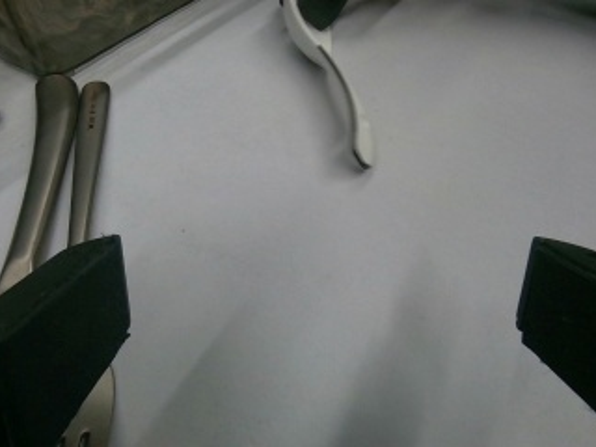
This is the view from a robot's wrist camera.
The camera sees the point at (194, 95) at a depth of 7.8 inches.
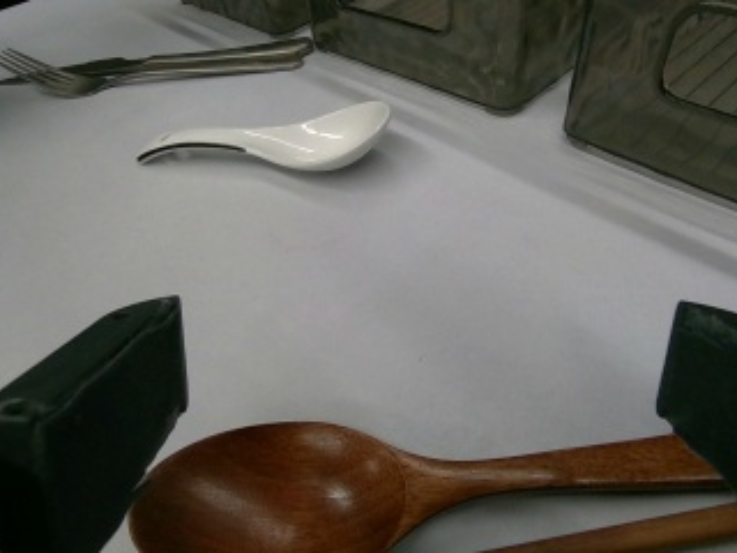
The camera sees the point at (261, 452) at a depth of 4.7 inches.
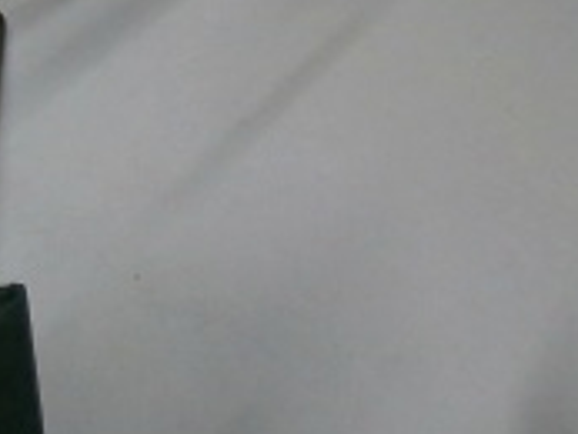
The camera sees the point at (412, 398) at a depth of 5.3 inches.
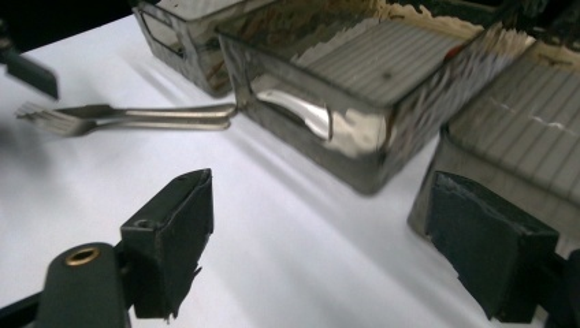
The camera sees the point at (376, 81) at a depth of 11.2 inches.
